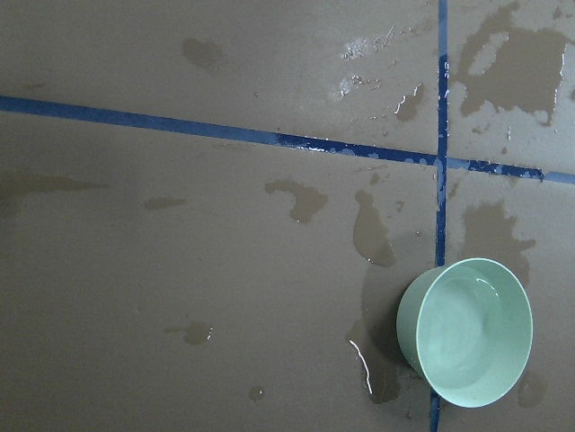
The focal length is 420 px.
<question>Work out how far point <103, 337> is from point <296, 228>. Answer in inches. Leave out the unit.</question>
<answer>6.3</answer>
<question>Depth reading at point <482, 384>? Answer in inches. Leave out the unit.</question>
<answer>14.0</answer>
<question>What's the front-to-back distance from point <119, 64> to point <539, 85>, relative to the camera? Answer in inches. Leave out the unit.</question>
<answer>5.4</answer>
<question>What distance separates point <496, 76> from the camera? Answer in inches. Leave out the unit.</question>
<answer>16.3</answer>
